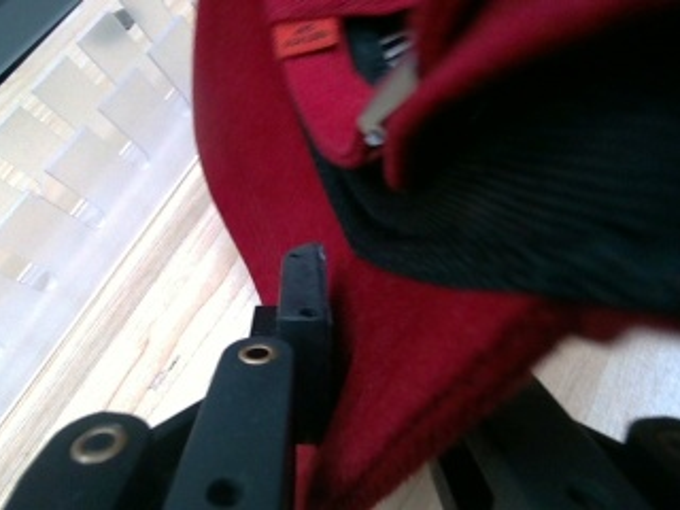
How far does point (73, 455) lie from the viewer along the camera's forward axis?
0.052 meters

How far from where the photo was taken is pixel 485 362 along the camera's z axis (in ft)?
0.179

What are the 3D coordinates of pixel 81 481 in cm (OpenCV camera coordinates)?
(-2.9, 2.5, 4.9)

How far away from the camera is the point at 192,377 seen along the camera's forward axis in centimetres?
21.8

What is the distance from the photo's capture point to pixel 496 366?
0.177ft

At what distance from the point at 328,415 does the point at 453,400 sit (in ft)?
0.104

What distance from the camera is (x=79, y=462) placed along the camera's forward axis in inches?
2.01

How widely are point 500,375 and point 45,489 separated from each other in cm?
5.2

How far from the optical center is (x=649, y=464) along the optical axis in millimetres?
57

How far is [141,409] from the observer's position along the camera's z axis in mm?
200

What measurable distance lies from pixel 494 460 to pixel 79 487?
0.157ft

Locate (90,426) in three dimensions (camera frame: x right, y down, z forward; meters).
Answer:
(-0.032, 0.022, 0.056)

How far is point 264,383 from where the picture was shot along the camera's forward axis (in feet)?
0.214
